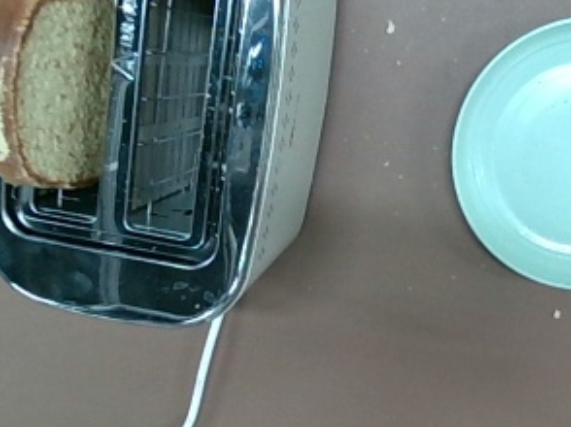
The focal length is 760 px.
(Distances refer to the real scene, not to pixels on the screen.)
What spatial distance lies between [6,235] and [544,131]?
1.178 ft

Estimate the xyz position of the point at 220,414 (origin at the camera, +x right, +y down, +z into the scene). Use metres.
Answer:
(-0.052, 0.168, 0.641)

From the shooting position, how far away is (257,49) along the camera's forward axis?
0.392 m

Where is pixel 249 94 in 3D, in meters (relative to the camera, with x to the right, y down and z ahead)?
(-0.017, -0.061, 0.398)

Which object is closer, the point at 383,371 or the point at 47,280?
the point at 47,280

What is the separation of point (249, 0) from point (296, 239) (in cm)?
24.6

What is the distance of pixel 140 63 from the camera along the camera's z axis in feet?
1.342

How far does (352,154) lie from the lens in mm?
575

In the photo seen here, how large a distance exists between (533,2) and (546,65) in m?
0.046

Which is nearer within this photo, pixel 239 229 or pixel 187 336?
pixel 239 229

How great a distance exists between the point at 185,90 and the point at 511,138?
0.780 ft

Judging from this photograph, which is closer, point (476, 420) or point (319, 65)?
point (319, 65)

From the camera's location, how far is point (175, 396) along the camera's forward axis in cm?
64.6

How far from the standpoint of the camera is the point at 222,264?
421 mm

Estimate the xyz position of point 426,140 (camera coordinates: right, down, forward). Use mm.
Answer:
(107, -55, 561)

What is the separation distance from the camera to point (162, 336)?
2.094 feet

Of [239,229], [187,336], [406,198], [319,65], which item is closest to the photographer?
[239,229]

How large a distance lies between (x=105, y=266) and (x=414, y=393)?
287mm

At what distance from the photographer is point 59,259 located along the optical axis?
1.434 ft

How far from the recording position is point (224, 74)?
0.397m

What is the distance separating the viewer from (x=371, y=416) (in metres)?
0.613

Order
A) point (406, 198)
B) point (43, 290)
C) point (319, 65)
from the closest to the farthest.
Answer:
1. point (43, 290)
2. point (319, 65)
3. point (406, 198)

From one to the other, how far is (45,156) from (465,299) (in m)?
0.326
